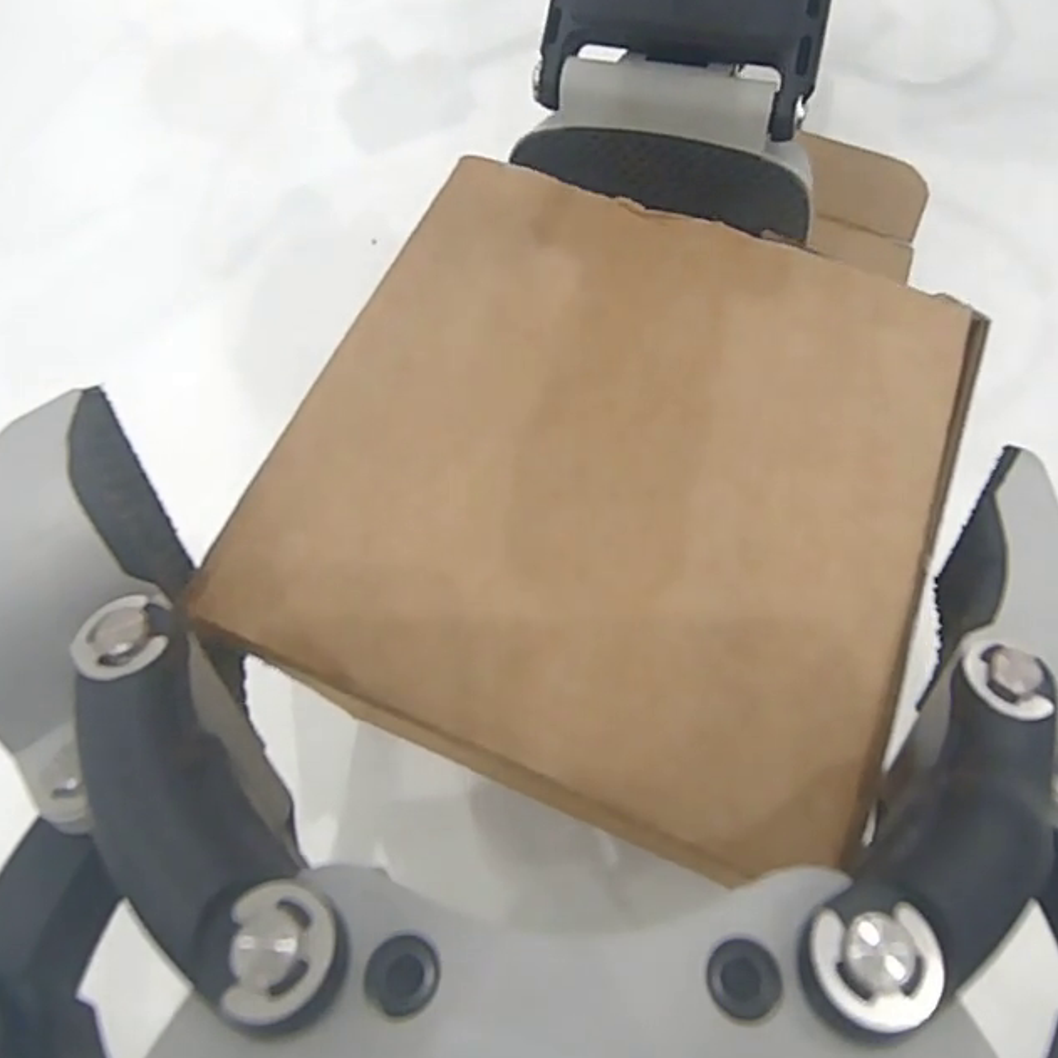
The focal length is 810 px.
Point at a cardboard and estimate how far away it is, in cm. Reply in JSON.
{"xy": [602, 507], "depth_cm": 9.5}
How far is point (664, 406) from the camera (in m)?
0.10
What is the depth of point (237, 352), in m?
0.21
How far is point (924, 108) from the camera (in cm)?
24.2
